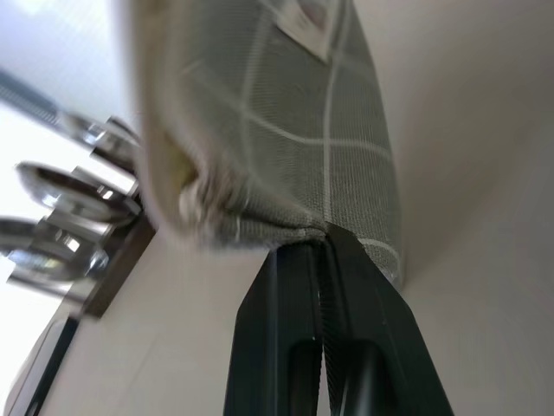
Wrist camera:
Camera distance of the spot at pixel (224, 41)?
102 millimeters
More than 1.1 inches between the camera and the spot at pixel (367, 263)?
Yes
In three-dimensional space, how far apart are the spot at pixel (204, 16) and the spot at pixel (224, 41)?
10 millimeters
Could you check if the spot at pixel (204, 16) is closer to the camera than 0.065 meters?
No
